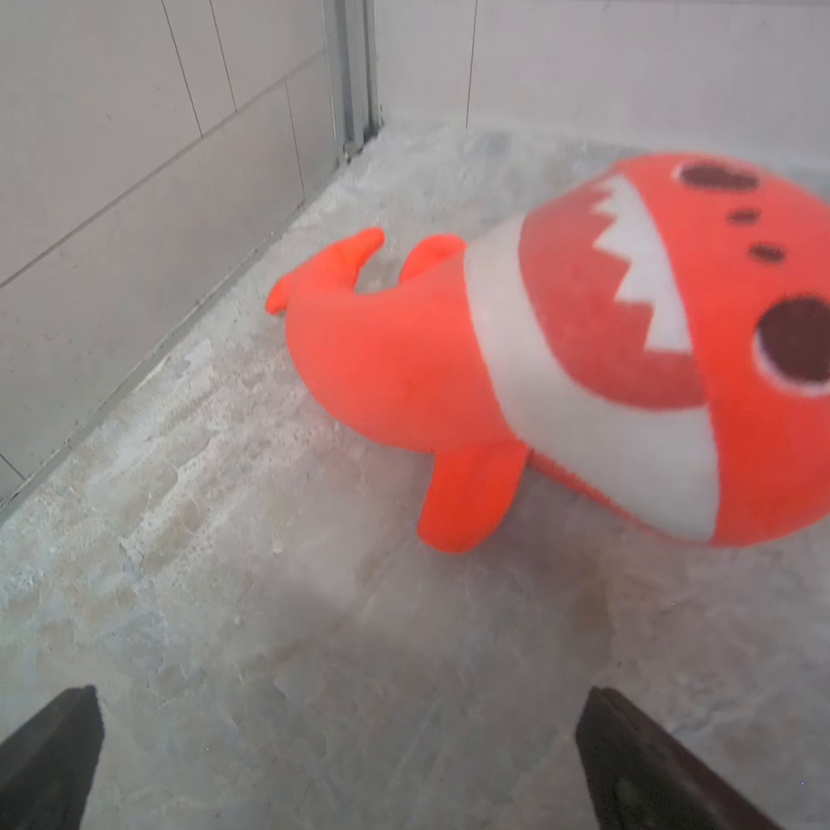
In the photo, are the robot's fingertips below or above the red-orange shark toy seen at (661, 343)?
below
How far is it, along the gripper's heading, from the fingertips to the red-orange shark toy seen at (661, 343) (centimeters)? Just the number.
5.7
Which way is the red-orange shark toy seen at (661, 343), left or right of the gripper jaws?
right
